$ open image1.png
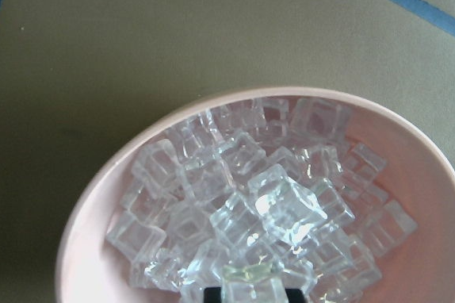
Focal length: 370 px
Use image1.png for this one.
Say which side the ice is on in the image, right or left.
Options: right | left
left
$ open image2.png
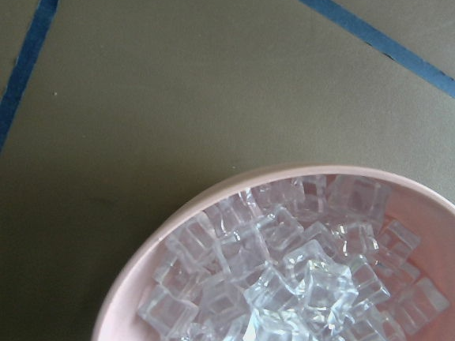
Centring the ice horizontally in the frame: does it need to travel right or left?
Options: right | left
left
